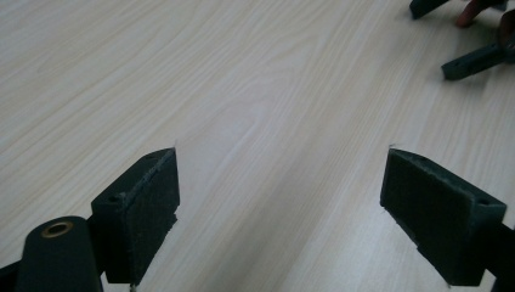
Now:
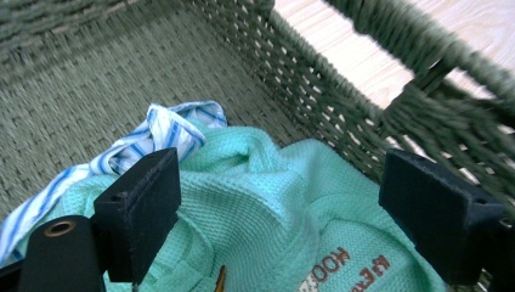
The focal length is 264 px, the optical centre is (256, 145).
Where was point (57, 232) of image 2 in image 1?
on the gripper
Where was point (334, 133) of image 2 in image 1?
out of view
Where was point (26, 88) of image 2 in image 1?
out of view
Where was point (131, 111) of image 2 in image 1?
out of view
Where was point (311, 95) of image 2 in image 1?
out of view
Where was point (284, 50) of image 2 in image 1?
out of view
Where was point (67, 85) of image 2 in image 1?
out of view
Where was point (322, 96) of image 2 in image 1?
out of view
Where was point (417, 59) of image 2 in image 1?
moved
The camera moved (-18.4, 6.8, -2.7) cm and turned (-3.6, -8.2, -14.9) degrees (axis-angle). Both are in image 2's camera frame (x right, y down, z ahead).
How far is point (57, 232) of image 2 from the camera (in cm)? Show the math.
In image 1: it moves with the camera, so can't triangulate
Estimated depth ≈ 6.0 cm
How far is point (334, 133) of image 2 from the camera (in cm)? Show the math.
In image 1: out of view, so can't triangulate
Estimated depth ≈ 16.4 cm
